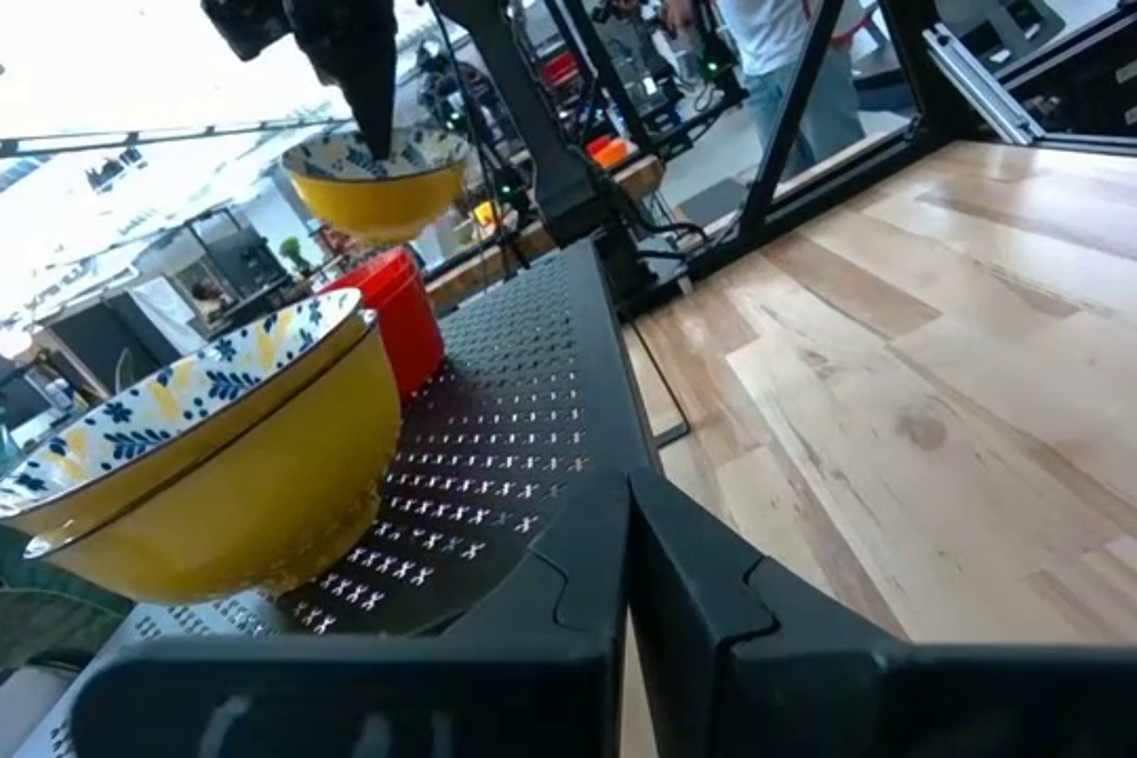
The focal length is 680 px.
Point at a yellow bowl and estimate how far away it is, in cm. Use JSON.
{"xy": [380, 198], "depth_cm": 45.8}
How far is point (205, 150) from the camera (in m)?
4.73
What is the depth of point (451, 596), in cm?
16.9
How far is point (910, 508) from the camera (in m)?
0.32
